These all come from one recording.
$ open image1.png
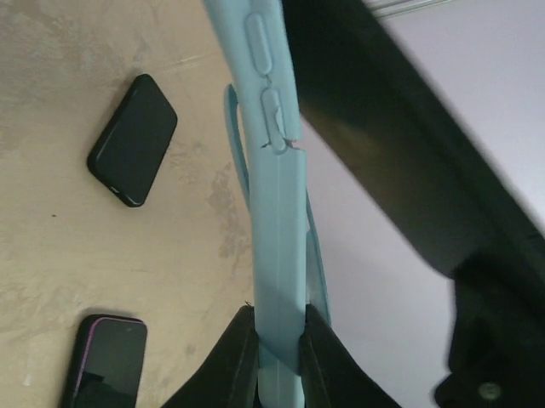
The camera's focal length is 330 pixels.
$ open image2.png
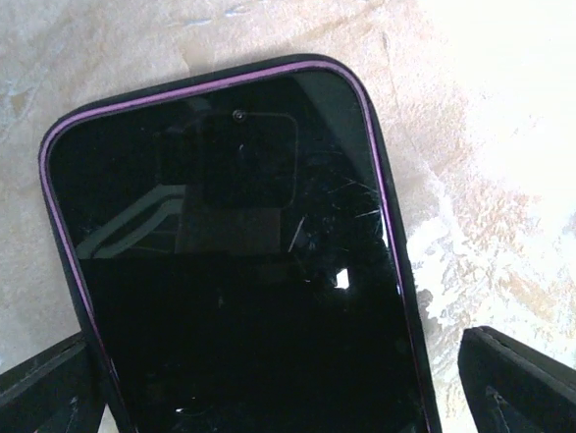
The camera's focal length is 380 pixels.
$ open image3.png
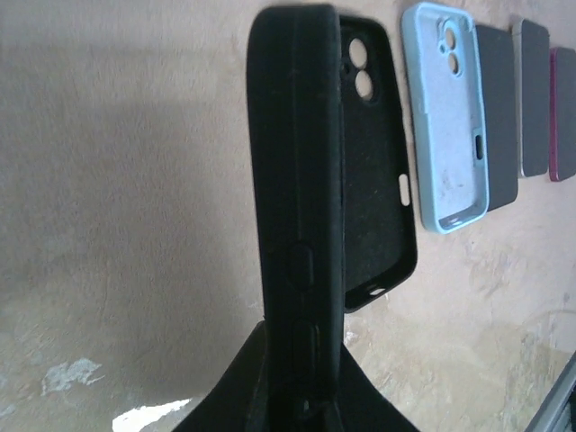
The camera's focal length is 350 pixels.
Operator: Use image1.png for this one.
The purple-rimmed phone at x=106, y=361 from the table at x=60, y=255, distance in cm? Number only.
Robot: 10.2
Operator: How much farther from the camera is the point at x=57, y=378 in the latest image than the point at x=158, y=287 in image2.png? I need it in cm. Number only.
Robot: 3.0
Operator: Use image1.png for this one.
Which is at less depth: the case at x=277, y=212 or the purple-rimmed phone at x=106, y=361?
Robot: case
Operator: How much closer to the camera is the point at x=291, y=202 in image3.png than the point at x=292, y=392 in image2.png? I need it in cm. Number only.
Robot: 4.6
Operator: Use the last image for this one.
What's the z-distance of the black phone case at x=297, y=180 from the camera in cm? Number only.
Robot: 4.6
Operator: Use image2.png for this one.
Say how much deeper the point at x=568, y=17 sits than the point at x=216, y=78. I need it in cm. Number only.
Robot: 2.5
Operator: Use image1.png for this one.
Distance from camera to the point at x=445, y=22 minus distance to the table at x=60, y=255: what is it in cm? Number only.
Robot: 42.8
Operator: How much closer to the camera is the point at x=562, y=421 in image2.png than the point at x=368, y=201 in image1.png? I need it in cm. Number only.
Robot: 68.7
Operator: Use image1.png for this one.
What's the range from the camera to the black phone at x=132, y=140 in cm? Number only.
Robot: 35.1
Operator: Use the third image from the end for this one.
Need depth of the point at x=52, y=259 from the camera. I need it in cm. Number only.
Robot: 26.5
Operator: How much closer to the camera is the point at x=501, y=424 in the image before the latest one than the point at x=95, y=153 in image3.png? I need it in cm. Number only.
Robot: 3.9
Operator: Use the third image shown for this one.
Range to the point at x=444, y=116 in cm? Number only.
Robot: 24.9
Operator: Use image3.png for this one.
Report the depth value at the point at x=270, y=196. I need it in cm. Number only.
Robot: 4.8
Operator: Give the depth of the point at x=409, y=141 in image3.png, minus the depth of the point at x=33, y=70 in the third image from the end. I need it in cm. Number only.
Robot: -3.5
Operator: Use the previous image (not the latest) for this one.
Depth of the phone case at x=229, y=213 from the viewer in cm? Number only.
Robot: 8.5
